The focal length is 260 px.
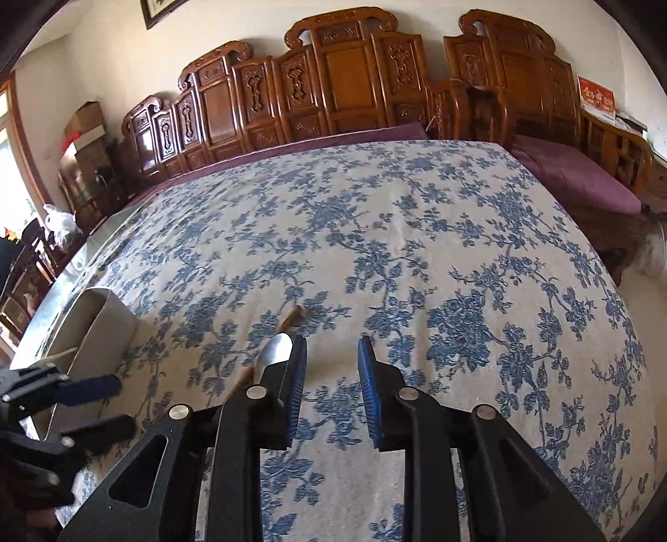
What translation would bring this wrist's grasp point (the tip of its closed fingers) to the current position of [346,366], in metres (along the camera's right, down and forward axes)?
(0.009, 0.021, 0.037)

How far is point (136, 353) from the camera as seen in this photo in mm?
209

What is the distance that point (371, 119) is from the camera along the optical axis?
96.3 cm

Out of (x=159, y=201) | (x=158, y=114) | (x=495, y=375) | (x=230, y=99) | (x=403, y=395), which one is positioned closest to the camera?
(x=403, y=395)

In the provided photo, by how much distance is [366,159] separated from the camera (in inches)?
16.54

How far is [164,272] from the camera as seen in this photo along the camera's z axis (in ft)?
0.998

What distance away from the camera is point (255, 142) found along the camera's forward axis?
1134mm

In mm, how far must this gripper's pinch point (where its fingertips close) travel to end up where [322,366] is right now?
47

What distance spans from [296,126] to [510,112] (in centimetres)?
94.4

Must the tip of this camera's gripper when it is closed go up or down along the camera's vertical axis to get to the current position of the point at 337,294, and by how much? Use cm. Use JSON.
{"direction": "up", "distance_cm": 2.6}

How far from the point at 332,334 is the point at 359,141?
888 millimetres

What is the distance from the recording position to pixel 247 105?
1.027 metres

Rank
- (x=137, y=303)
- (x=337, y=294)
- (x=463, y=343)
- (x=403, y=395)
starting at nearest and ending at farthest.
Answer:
(x=403, y=395)
(x=463, y=343)
(x=337, y=294)
(x=137, y=303)

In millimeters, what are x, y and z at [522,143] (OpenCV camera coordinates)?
(691, -500, 633)

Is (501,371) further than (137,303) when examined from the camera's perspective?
No

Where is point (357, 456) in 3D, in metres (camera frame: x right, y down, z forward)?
(0.015, 0.101, 0.122)

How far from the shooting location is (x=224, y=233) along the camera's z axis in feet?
1.098

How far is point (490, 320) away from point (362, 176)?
0.942ft

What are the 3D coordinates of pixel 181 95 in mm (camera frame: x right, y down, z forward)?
(-897, -1105, 1026)

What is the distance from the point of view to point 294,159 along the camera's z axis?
0.500 metres

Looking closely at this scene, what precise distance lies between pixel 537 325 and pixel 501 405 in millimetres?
73

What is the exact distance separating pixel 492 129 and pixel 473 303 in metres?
0.675

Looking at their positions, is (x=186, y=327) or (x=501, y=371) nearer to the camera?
(x=501, y=371)

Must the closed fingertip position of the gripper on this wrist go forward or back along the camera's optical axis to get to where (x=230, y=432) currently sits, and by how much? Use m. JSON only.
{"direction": "back", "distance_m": 0.069}

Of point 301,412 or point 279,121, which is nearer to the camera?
point 301,412

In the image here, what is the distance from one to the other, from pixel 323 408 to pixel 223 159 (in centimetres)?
143.1

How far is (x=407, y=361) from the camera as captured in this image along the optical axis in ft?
0.518
